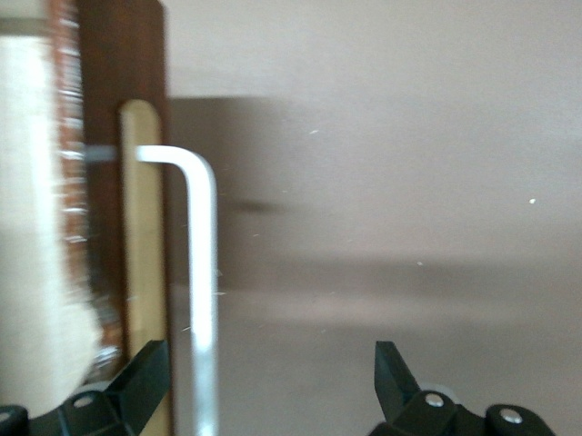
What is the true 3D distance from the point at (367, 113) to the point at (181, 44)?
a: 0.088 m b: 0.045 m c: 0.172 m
c
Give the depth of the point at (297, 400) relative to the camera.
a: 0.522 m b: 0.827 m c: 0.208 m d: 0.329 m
d
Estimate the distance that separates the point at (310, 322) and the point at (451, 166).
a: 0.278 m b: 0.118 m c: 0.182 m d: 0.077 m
c
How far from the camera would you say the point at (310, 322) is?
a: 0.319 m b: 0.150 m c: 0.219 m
a
